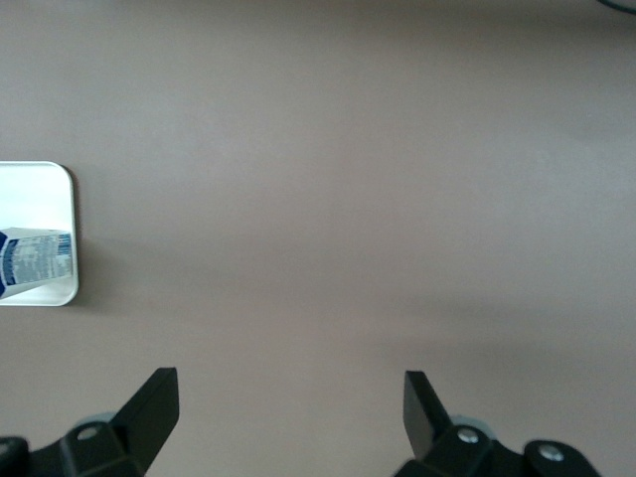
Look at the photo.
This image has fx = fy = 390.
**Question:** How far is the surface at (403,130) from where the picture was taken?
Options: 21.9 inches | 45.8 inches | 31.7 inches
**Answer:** 21.9 inches

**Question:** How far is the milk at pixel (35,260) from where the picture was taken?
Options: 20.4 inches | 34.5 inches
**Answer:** 20.4 inches

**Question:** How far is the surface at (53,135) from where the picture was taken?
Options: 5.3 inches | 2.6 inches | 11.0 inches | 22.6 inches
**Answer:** 22.6 inches

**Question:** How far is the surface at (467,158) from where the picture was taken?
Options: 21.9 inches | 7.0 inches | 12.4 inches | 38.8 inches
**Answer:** 21.9 inches

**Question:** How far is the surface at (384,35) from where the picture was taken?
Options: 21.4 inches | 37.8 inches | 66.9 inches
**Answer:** 21.4 inches

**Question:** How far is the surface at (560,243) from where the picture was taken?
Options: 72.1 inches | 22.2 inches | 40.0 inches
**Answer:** 22.2 inches

